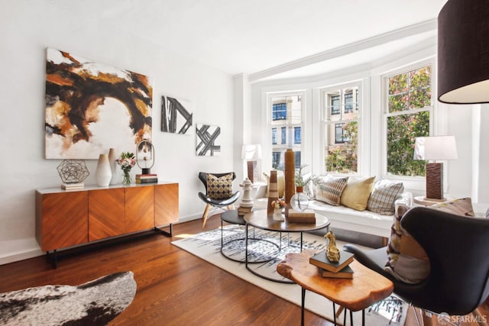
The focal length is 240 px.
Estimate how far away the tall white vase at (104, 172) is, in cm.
290.0
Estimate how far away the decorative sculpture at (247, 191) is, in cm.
286.9
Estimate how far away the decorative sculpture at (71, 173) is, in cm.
281.6
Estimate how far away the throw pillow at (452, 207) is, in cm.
134.9
